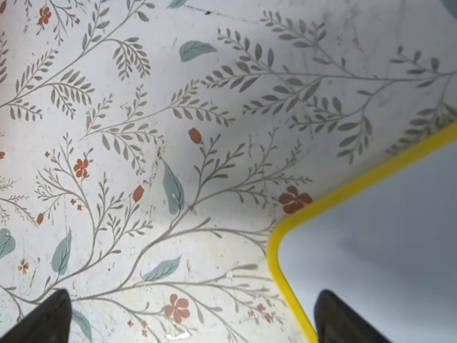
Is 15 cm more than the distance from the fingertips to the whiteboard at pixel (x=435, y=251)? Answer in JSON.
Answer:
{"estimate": true}
